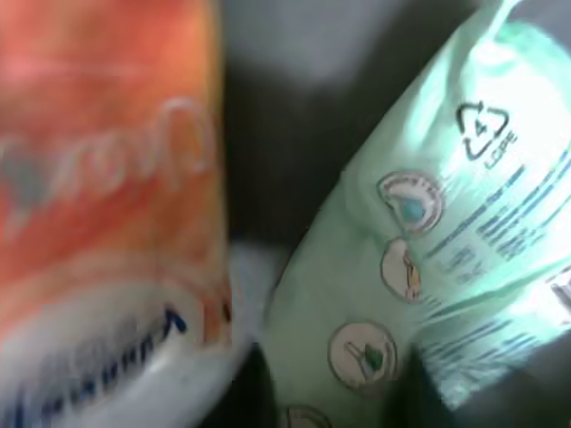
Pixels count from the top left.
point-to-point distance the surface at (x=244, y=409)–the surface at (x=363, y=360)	29 millimetres
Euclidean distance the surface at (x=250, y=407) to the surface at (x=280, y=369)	20 millimetres
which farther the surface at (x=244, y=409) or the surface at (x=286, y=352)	The surface at (x=286, y=352)
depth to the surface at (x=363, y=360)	78 millimetres
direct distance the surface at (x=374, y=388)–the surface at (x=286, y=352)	19 millimetres
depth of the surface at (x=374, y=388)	78 millimetres
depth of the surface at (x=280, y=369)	81 millimetres
